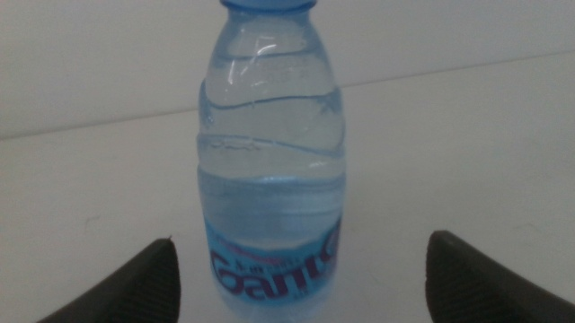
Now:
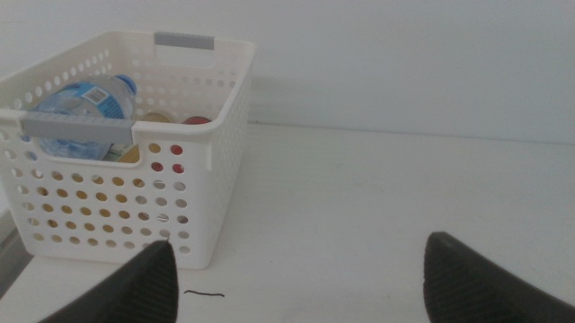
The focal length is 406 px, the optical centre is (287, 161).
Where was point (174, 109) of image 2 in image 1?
out of view
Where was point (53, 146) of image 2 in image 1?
out of view
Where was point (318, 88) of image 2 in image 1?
[49, 50]
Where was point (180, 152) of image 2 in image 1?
out of view
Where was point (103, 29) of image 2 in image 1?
out of view
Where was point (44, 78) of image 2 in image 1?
out of view
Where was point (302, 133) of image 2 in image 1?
[42, 141]
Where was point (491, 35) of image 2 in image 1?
out of view
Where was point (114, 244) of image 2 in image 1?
out of view
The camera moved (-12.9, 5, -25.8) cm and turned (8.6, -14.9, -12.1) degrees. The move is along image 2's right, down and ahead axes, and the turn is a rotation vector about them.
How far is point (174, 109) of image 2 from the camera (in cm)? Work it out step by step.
Match in image 1: out of view, so can't triangulate
Depth by eye ~ 54.4 cm
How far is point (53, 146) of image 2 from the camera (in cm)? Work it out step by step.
Match in image 1: out of view, so can't triangulate
Depth by eye ~ 31.3 cm
